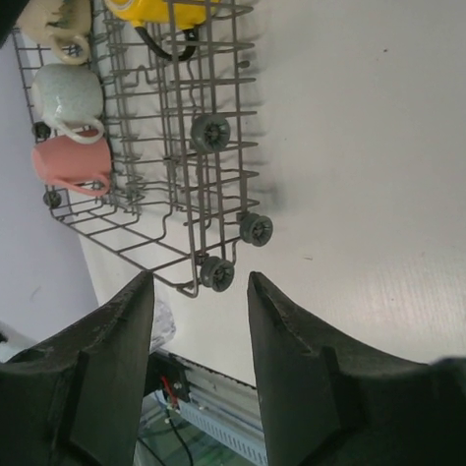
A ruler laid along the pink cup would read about 4.7 inches.
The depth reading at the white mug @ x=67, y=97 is 21.7 inches.
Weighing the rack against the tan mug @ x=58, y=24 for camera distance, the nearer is the rack.
